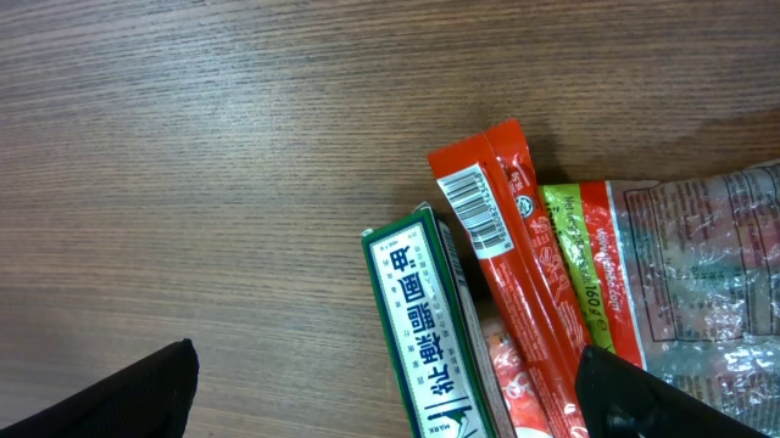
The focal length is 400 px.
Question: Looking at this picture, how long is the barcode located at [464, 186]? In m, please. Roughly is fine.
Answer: 0.03

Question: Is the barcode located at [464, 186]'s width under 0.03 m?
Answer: yes

